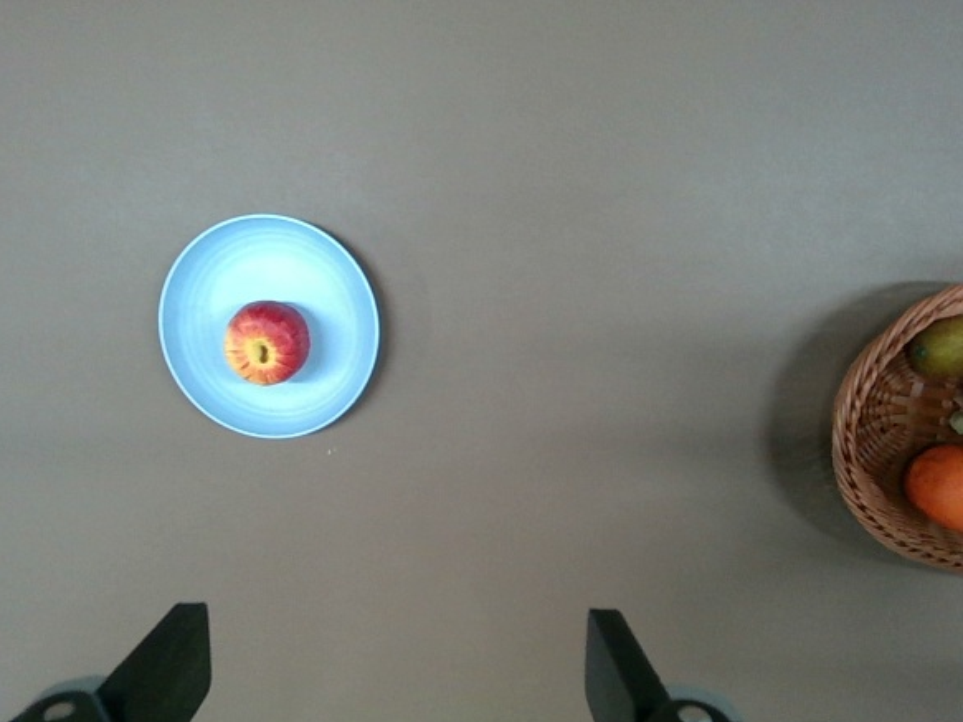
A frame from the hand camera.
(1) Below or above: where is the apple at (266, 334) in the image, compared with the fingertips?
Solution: Above
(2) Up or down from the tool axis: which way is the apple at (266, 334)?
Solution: Up
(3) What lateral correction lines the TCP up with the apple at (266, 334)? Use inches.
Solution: 5.2 in left
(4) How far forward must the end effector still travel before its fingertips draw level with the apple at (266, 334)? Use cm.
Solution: Approximately 37.0 cm
